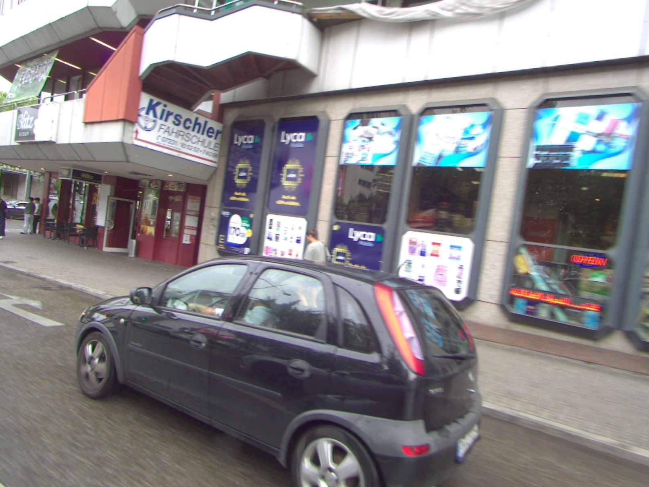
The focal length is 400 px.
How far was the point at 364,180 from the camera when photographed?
1025cm

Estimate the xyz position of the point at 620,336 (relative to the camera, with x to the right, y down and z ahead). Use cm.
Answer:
(463, 140, 604)

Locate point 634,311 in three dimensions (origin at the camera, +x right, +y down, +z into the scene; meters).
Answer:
(4.71, 0.99, 5.86)

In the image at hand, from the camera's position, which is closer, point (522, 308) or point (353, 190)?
point (522, 308)

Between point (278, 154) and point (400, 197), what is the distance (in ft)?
12.5

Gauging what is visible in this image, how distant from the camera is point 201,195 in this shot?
46.9 ft

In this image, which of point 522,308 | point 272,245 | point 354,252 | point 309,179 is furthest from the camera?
point 272,245

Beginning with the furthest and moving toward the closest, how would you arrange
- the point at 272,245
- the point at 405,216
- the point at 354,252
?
the point at 272,245 → the point at 354,252 → the point at 405,216

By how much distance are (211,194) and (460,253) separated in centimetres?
791

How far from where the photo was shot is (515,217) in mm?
6955

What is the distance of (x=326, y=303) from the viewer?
11.1 ft

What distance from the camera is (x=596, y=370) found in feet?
19.2

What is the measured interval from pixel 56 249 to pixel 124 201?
289 centimetres

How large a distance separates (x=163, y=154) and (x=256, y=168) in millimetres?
2422

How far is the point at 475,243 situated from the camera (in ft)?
24.0

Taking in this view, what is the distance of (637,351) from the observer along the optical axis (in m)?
5.89

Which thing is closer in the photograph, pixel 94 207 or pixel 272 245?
pixel 272 245

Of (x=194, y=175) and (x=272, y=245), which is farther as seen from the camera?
(x=194, y=175)

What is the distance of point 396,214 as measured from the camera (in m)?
8.43

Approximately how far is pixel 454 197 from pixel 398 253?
3.28 metres

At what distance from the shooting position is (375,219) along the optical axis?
8.78 m

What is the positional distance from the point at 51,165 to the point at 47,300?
33.1 feet

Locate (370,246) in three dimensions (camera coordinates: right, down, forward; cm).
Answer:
(100, 5, 870)
